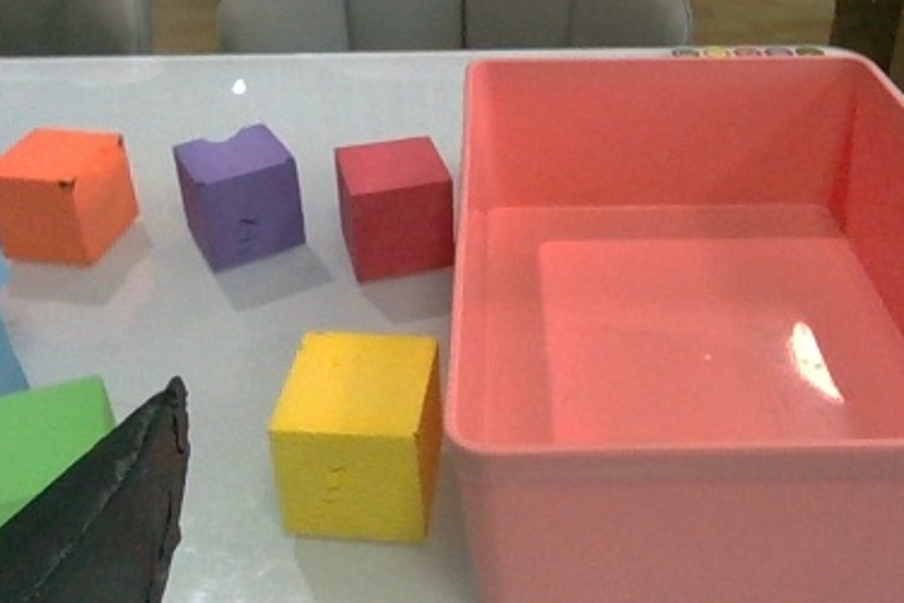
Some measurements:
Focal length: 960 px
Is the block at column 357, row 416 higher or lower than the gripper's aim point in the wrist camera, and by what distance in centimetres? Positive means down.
19.9

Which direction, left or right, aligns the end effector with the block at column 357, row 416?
left

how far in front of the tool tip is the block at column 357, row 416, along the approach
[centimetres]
20.9

